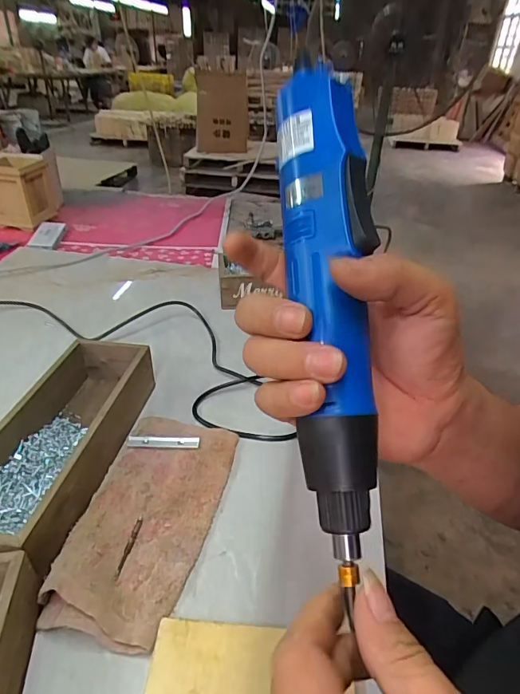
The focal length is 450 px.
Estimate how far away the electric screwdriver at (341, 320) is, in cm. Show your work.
Opposite edges: (315, 65), (352, 630)
Physical span across the view ≈ 27.0 cm
Span in pixels = √((352 − 315)² + (630 − 65)²) = 566 px
Distance = focal length × physical span / span in pixels = 450 × 27.0 / 566 = 21.5 cm
